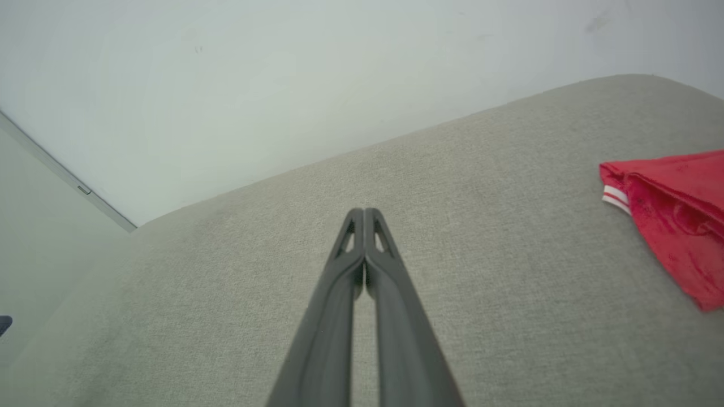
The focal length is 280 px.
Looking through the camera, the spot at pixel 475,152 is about 34.0cm away.
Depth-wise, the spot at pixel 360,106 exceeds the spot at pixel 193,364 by 36.0cm.
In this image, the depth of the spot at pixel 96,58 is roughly 61.1cm.
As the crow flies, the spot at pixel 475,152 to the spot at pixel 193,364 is 38.6cm.
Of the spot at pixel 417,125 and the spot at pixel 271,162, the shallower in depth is the spot at pixel 417,125.
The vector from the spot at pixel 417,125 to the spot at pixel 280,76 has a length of 32.4cm.
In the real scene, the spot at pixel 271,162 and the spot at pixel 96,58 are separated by 45.8cm, point to point.
